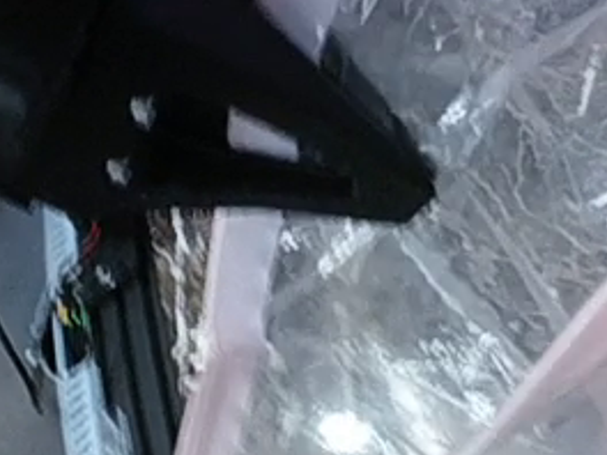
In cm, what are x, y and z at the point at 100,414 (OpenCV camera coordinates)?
(-15.6, 14.4, 58.1)

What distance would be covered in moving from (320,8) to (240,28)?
20 mm

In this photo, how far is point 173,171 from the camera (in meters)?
0.164

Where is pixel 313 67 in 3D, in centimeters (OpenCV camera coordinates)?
(0.2, -2.9, 14.3)

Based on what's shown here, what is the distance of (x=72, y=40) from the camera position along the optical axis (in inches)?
4.35

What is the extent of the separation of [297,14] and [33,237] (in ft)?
2.117

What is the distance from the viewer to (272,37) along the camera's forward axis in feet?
0.449

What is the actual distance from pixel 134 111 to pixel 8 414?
602 millimetres

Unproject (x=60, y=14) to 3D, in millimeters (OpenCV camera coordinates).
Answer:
(-37, -31, 111)

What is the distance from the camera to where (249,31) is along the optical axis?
0.134 metres

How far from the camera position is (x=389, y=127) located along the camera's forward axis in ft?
0.502

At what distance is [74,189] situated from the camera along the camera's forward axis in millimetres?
158

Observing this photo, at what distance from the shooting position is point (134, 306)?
599mm

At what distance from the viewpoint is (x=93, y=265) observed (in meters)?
0.634

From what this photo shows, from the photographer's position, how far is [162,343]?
0.566m
